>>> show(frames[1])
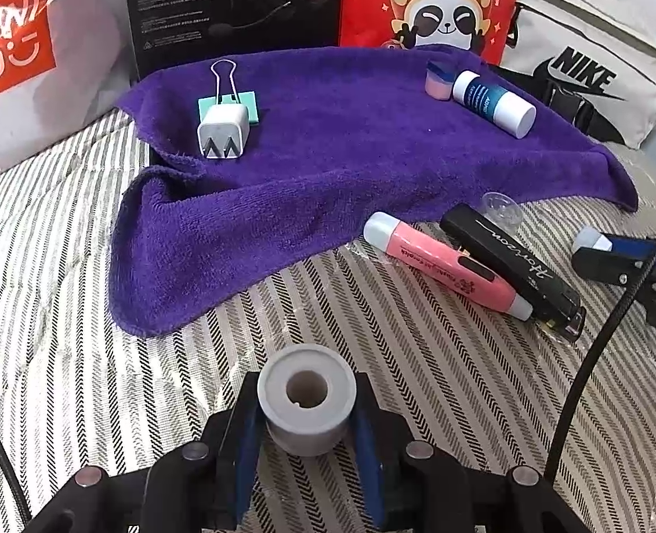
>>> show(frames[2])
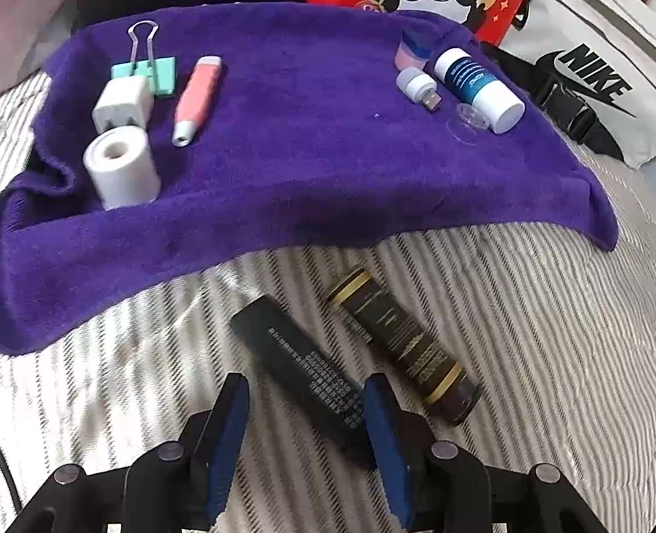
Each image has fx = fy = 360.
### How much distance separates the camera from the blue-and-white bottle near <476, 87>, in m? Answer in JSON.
{"result_m": 0.230}

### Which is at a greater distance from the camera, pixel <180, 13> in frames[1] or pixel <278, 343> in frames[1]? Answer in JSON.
{"result": "pixel <180, 13> in frames[1]"}

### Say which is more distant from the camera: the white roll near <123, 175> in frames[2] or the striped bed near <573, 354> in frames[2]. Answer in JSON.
{"result": "striped bed"}

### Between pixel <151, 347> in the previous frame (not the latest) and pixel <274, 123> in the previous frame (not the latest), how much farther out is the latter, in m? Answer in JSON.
{"result_m": 0.112}

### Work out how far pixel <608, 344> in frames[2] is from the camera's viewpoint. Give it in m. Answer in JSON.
{"result_m": 0.177}

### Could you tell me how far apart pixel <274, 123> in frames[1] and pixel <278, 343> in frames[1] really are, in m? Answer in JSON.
{"result_m": 0.171}

